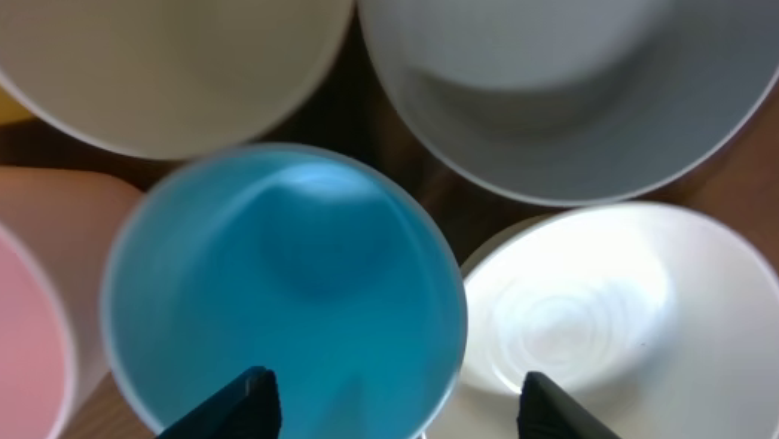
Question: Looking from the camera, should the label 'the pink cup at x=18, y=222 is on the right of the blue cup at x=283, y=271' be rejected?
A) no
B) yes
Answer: B

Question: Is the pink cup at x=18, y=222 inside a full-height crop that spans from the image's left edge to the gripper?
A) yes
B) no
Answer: A

